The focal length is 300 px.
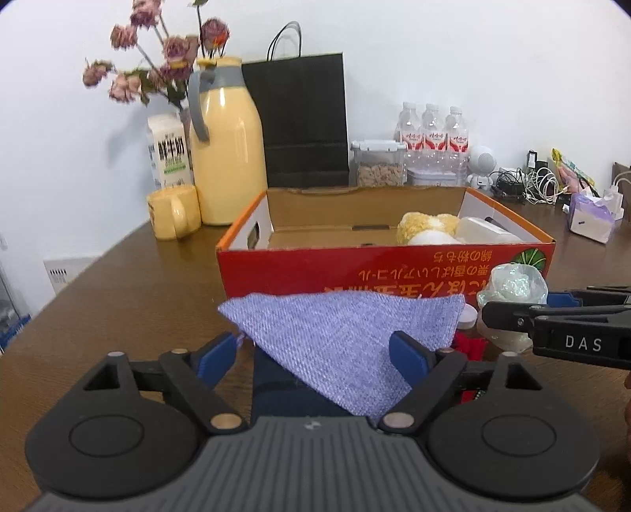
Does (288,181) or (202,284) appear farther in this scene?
(288,181)

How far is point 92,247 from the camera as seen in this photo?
2.728 ft

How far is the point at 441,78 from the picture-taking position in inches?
23.43

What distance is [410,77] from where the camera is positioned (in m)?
0.603

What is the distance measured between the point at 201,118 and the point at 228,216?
0.604 ft

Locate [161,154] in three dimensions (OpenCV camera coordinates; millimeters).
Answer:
(-319, -227, 527)

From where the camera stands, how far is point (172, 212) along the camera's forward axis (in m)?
0.450

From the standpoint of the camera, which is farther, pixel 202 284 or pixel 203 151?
pixel 203 151

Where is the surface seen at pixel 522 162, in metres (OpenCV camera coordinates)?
(0.619, -0.302, 0.676)

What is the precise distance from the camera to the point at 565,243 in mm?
388

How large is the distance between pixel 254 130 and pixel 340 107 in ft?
0.632

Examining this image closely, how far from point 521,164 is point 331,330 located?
0.856 m

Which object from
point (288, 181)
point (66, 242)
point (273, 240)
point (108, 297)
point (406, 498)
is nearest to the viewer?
point (406, 498)

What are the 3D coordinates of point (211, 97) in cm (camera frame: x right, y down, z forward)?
(-17.7, -28.9, 43.1)

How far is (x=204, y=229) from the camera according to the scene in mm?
507

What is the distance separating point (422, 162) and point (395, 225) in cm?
29.8

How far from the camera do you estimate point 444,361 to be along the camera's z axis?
0.089 meters

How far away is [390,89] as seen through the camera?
2.039ft

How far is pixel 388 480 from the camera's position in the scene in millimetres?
41

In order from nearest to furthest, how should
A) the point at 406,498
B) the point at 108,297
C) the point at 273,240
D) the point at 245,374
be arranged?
the point at 406,498 < the point at 245,374 < the point at 108,297 < the point at 273,240

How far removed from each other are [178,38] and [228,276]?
50.0 cm

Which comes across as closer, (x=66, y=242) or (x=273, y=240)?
(x=273, y=240)

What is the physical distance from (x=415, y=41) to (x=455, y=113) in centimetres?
21.5
